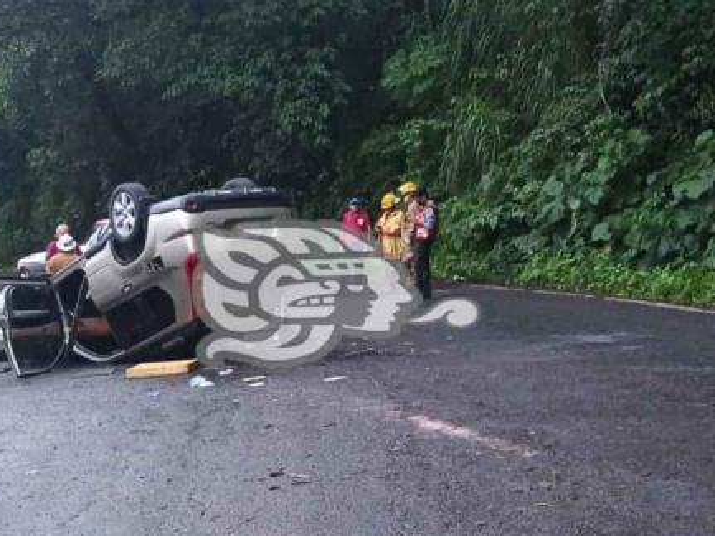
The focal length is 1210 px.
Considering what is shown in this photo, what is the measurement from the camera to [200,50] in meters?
27.4

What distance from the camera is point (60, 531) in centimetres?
596

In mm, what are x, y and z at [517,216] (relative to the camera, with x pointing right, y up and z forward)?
(2657, 851, 19894)

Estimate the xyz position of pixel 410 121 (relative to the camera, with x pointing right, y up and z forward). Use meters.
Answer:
(1.14, 3.16, 25.98)

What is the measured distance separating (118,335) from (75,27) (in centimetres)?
2086

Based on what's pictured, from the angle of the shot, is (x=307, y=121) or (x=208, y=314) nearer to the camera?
(x=208, y=314)

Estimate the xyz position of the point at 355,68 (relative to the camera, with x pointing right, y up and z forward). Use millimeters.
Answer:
(-28, 4668, 28371)

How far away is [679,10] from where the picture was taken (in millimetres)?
17512

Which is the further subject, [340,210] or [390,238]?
[340,210]

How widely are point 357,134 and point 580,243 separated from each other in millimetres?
10884

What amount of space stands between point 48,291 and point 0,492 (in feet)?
19.6

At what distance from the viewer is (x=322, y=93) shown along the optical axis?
87.3 ft

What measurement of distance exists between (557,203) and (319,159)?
10194mm

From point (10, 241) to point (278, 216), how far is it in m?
32.2

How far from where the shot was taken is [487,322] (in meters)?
13.2

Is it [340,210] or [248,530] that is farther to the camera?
[340,210]

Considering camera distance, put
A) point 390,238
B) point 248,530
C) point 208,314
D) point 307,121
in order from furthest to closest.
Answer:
point 307,121 → point 390,238 → point 208,314 → point 248,530

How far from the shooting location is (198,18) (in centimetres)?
2798

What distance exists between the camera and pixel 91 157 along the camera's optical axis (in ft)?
116

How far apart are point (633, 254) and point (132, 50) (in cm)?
1559

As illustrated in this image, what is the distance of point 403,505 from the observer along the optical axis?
230 inches

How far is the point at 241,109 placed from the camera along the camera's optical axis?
29.1m

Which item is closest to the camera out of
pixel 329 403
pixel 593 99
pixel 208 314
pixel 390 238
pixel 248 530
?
pixel 248 530
